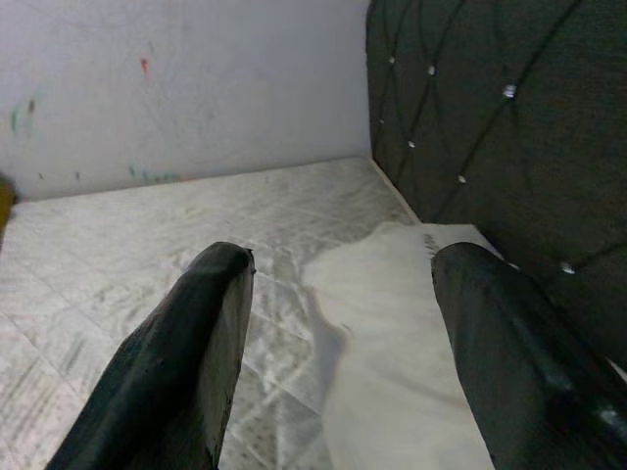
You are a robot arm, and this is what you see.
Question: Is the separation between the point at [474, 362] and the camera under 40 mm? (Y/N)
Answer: N.

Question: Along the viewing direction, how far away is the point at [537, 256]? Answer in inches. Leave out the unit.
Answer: 20.2

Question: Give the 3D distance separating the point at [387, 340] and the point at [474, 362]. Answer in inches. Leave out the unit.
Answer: 14.3

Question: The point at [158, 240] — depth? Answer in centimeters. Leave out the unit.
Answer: 101.5

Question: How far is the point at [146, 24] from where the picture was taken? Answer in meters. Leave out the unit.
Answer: 1.165

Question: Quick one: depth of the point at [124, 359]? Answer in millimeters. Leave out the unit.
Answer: 62

